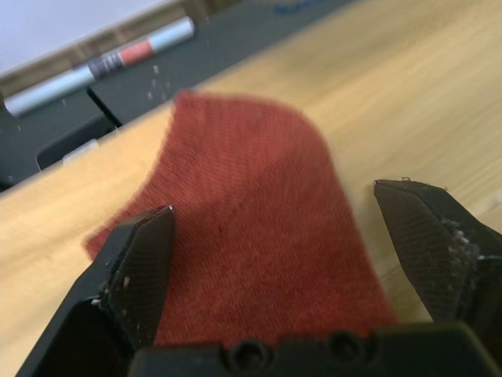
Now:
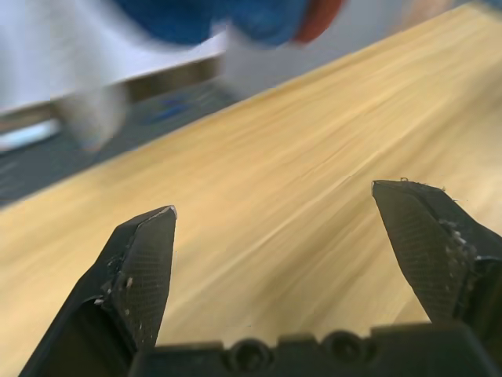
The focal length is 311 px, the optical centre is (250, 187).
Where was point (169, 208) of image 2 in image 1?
on the gripper
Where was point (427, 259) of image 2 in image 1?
on the gripper
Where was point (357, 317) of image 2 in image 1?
out of view
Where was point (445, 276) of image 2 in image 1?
on the gripper
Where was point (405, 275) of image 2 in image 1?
on the gripper
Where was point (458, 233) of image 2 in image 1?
on the gripper
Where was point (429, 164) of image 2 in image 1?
out of view
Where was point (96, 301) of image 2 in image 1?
on the gripper
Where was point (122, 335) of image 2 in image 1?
on the gripper
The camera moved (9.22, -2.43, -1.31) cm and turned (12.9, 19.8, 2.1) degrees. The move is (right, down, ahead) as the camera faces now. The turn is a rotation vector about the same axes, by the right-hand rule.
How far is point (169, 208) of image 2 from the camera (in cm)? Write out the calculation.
Match in image 1: it moves with the camera, so can't triangulate
Depth ≈ 10.6 cm
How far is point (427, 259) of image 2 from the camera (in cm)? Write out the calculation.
Match in image 1: it moves with the camera, so can't triangulate
Depth ≈ 7.5 cm
